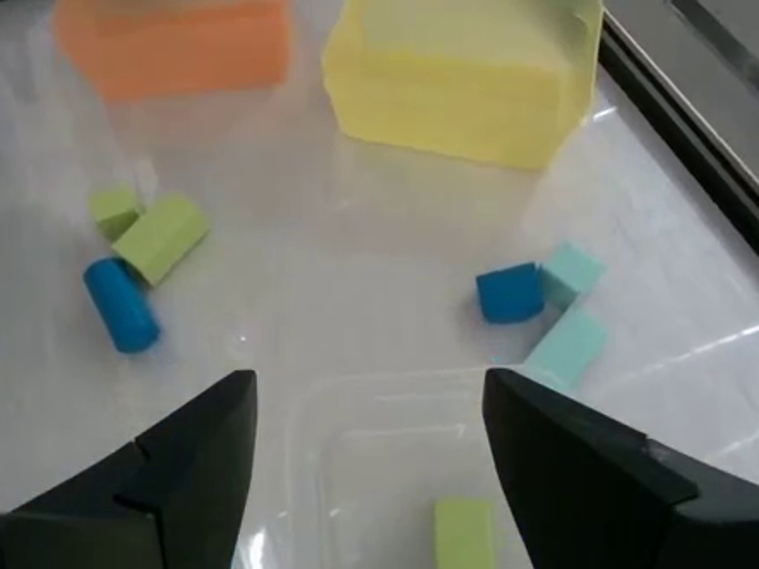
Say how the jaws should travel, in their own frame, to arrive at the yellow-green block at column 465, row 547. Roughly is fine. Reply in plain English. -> 6 cm to the right, 16 cm down and 13 cm forward.
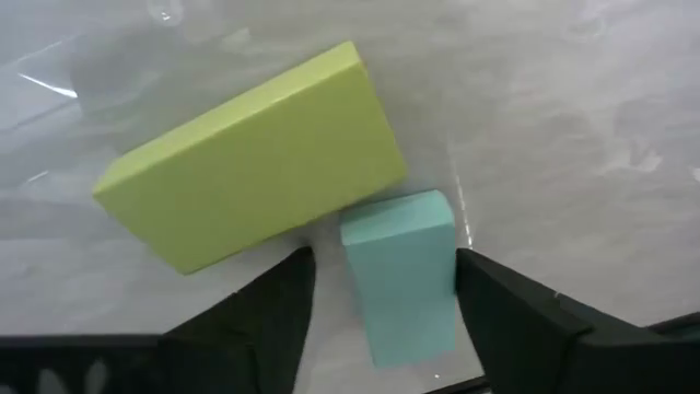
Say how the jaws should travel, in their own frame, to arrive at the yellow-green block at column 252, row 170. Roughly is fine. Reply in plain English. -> 3 cm to the left, 4 cm up and 3 cm back.
